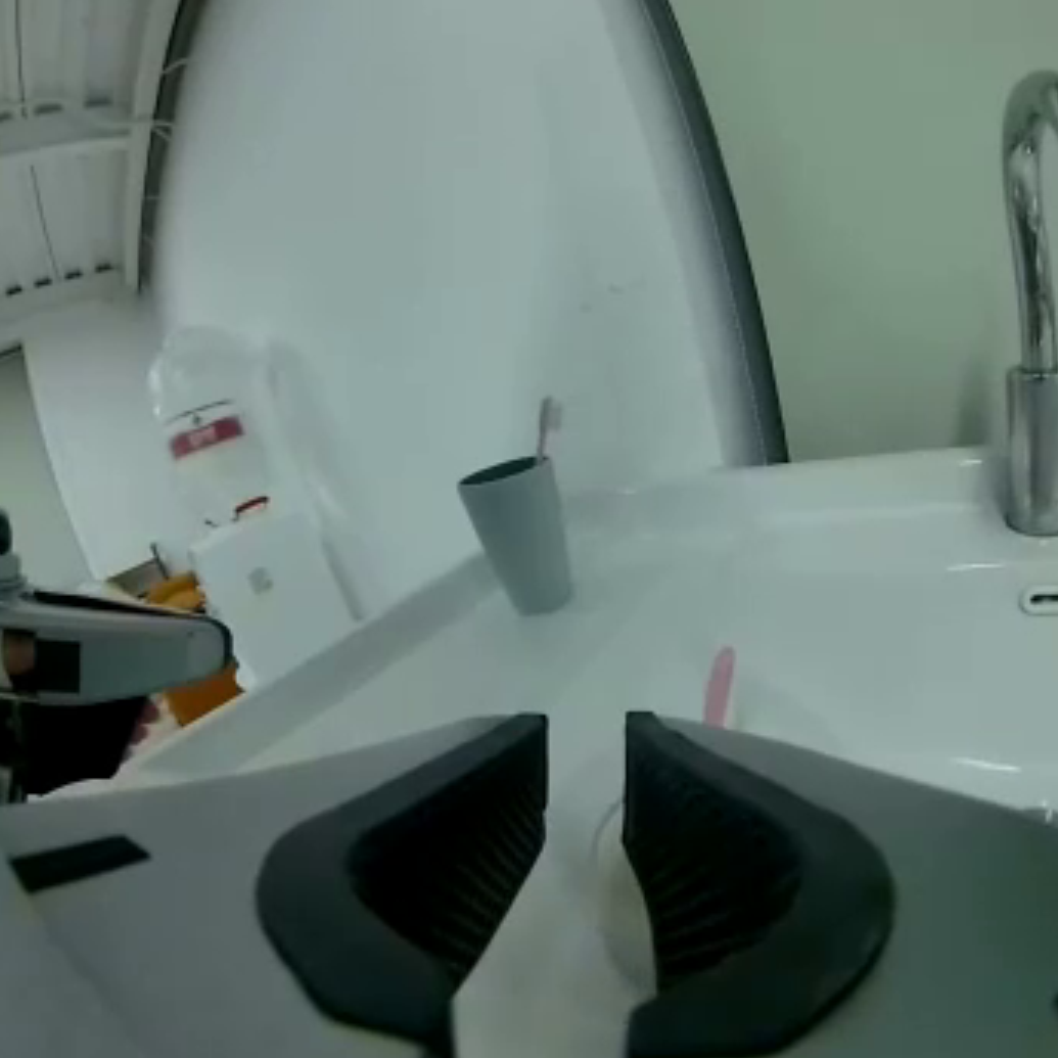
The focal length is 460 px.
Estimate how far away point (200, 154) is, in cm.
114.6
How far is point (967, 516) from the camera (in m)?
0.279
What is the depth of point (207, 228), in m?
1.250
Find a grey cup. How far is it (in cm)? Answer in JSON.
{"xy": [513, 510], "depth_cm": 34.3}
